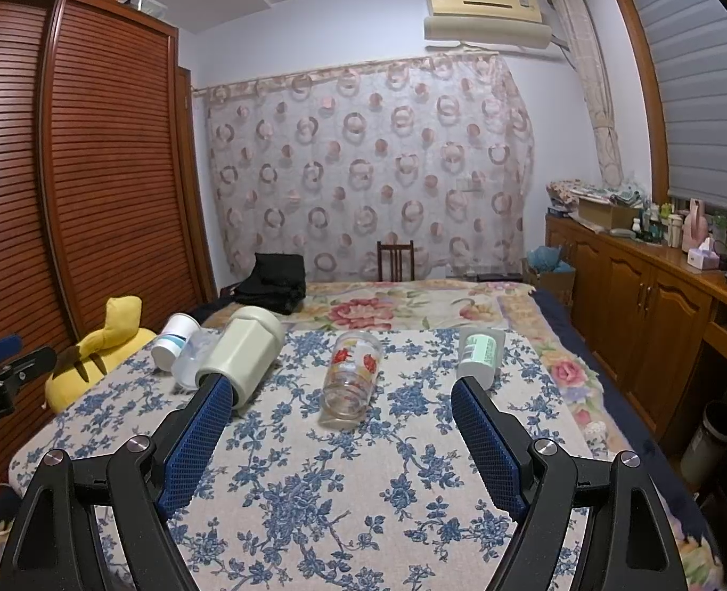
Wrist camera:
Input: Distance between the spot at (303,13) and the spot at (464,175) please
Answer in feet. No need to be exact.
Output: The Euclidean distance from the spot at (303,13) to the spot at (464,175) measures 5 ft.
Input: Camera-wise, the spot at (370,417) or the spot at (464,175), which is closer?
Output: Of the spot at (370,417) and the spot at (464,175), the shallower in depth is the spot at (370,417).
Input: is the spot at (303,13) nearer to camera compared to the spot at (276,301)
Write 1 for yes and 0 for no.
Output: 0
